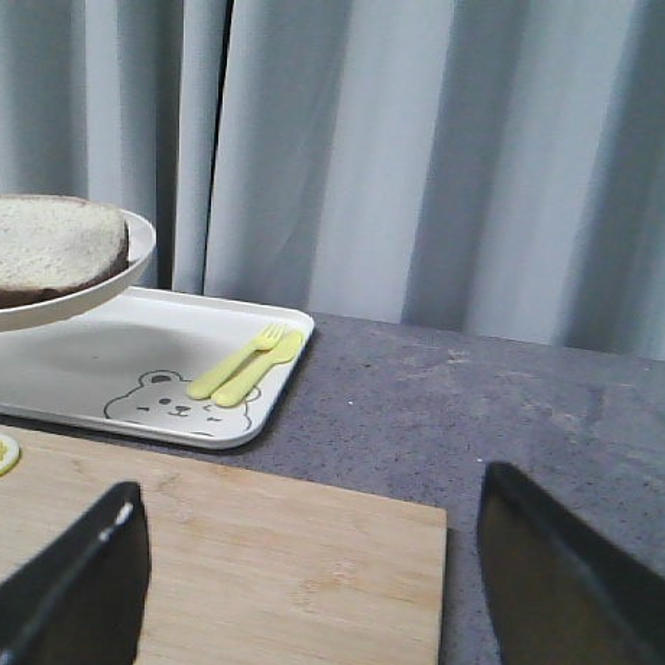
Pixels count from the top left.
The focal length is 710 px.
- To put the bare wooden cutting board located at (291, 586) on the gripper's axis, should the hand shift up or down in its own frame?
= down
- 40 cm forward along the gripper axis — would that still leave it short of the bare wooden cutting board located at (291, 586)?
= no
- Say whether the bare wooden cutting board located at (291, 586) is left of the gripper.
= yes
